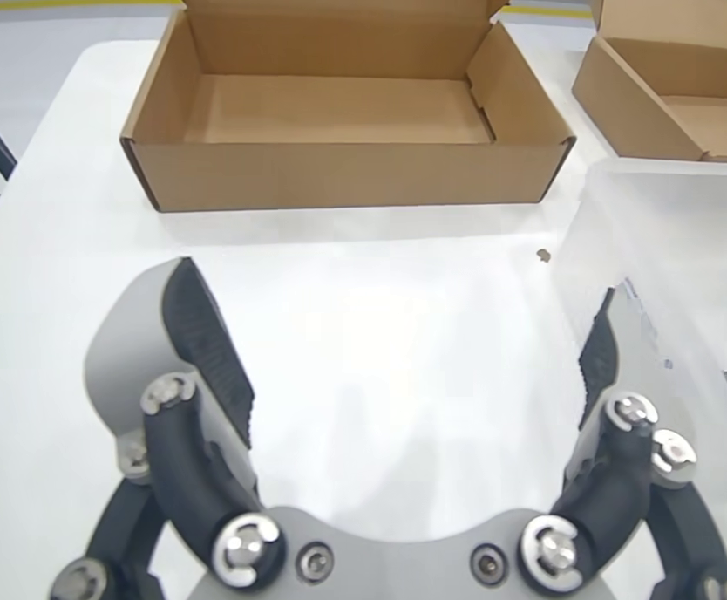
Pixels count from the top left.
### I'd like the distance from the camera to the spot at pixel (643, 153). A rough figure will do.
368 mm

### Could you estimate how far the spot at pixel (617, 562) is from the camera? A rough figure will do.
214 mm

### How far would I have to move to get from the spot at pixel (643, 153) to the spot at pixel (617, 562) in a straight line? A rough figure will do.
343 mm

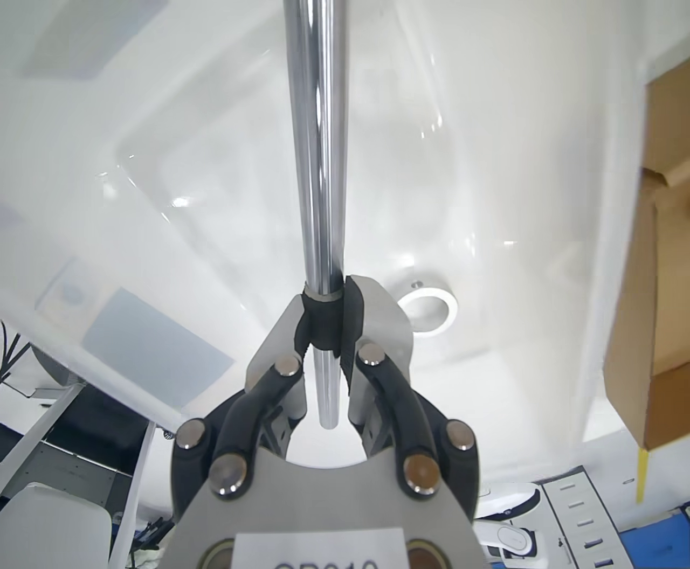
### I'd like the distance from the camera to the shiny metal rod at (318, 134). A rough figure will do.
71 mm

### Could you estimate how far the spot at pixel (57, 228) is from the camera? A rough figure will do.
175 mm

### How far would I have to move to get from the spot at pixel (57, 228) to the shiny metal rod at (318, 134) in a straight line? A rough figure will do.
224 mm

